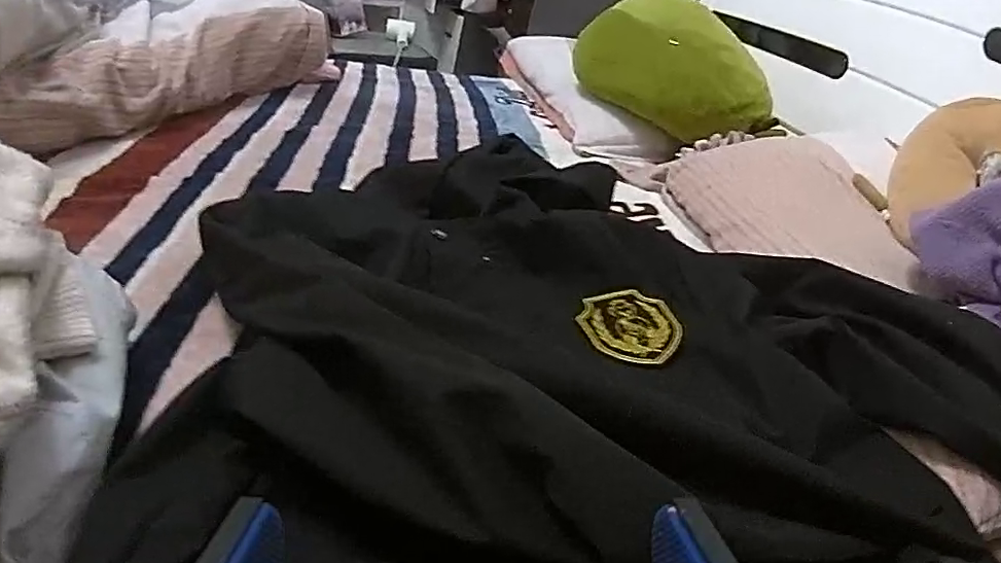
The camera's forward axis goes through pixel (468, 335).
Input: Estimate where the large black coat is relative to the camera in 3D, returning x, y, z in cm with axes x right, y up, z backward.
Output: (0.2, -1.5, -32.5)
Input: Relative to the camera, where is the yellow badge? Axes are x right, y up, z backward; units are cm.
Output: (12.9, 0.8, -49.4)
